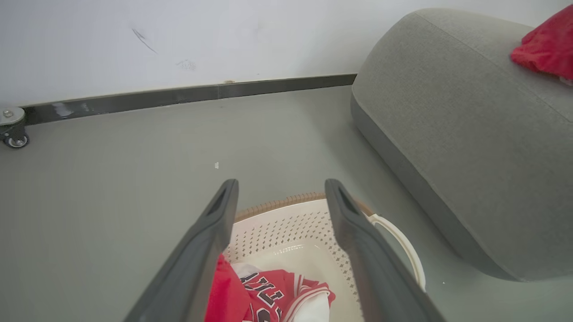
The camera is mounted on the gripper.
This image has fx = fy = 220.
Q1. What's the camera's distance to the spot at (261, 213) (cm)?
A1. 28.0 centimeters

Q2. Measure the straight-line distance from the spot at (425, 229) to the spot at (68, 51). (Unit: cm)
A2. 83.5 centimeters

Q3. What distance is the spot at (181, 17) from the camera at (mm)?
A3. 441 millimeters

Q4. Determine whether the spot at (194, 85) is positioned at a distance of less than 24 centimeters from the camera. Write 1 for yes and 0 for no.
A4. 0

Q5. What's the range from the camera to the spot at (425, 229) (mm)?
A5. 498 millimeters

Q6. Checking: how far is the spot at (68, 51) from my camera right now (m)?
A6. 0.398 meters

